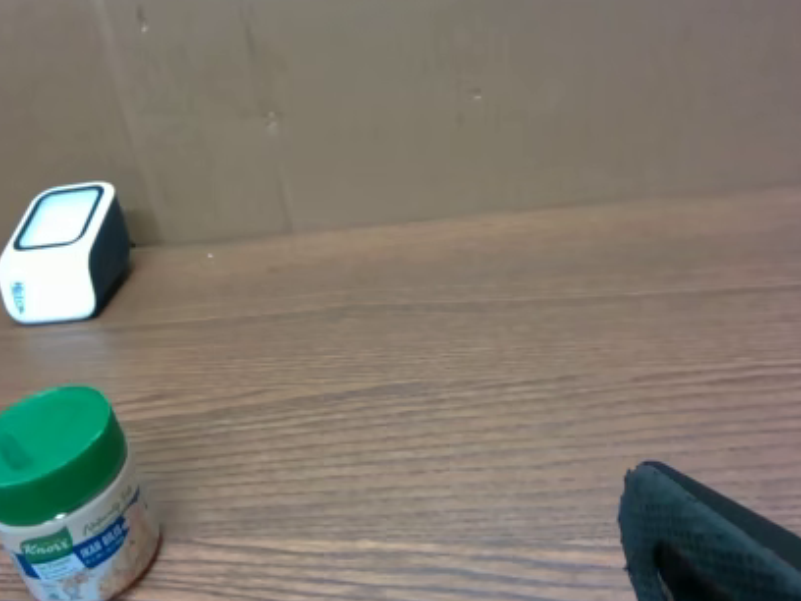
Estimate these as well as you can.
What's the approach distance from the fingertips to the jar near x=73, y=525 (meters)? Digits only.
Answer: 0.129
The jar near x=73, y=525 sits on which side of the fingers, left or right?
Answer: left
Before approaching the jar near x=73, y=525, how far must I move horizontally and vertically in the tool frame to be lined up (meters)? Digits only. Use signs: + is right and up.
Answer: (-0.107, -0.147)
